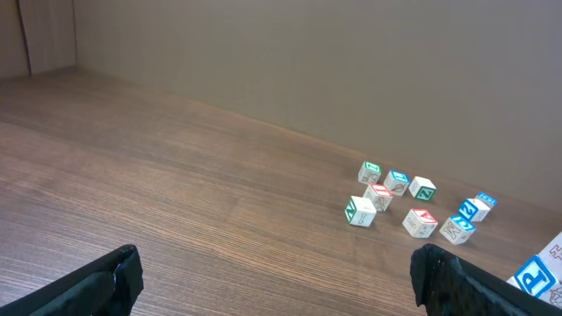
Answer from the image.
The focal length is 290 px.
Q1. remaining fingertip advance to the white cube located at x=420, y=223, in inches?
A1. 10.0 in

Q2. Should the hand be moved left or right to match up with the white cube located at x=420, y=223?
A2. right

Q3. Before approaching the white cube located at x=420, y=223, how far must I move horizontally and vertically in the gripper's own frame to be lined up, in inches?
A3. 7.8 in right; 7.5 in down

